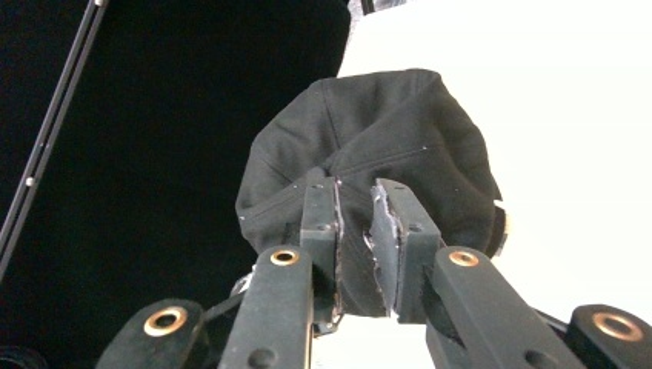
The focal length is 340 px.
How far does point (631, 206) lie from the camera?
29.5 cm

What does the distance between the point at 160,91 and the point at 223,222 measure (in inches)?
21.04

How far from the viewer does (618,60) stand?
331 mm

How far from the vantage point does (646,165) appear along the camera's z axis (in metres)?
0.295

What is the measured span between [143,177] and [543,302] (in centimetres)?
116.3

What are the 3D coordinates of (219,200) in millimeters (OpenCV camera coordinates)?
(-412, 64, 1296)

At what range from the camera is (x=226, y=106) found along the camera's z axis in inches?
47.49

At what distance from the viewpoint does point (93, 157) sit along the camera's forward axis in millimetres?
1030

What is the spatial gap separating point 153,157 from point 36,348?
738mm

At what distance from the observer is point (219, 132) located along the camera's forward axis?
122.0 cm

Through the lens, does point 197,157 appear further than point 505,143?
Yes

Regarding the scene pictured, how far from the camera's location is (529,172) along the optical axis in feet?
1.195

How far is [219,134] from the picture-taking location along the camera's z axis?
122.1 centimetres

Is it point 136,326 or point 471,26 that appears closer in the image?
point 136,326

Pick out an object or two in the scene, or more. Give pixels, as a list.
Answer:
- cap [400,131]

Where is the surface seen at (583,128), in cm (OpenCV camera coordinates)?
(26.3, -5.7, 33.8)

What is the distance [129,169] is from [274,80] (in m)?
0.596

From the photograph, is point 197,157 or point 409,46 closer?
point 409,46
